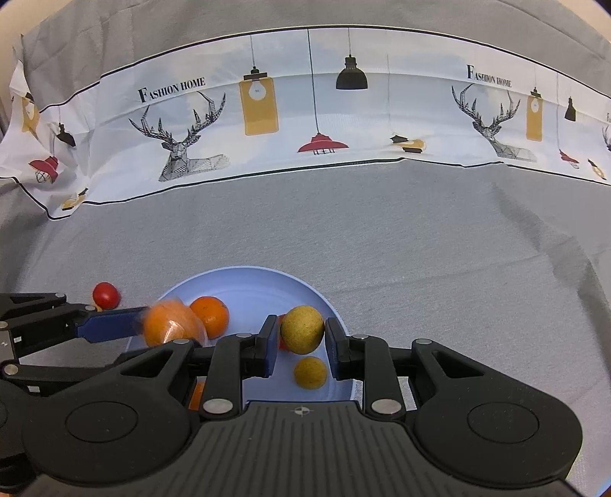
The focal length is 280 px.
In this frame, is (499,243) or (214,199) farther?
(214,199)

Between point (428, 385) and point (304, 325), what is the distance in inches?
2.94

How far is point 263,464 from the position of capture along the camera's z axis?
1.60 inches

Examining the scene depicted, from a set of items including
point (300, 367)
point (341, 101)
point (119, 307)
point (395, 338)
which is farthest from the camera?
point (341, 101)

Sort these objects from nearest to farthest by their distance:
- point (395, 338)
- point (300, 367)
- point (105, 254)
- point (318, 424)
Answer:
point (318, 424), point (300, 367), point (395, 338), point (105, 254)

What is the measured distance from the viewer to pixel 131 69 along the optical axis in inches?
14.67

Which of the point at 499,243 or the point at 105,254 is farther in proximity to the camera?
the point at 105,254

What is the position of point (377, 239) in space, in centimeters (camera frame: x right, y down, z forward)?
(8.5, -1.7, 31.8)

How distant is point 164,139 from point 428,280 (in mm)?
516

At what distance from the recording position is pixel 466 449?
0.04 metres

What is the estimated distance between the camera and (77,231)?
1.167ft

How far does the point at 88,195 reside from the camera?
1.326 ft

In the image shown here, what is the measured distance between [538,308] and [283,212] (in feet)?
1.10

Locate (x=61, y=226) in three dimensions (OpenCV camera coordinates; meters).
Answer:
(-0.427, -0.052, 0.374)

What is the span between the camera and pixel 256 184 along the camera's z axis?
396 mm

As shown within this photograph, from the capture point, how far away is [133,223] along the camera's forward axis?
14.32 inches

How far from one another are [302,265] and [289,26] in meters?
0.41

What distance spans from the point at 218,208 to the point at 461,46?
0.55 m

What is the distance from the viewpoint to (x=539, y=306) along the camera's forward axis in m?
0.24

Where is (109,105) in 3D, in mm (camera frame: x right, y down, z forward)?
(-373, -289, 406)

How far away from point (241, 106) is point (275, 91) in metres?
0.07

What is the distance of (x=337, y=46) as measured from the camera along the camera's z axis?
40.3 cm

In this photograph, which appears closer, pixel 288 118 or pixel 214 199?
pixel 214 199
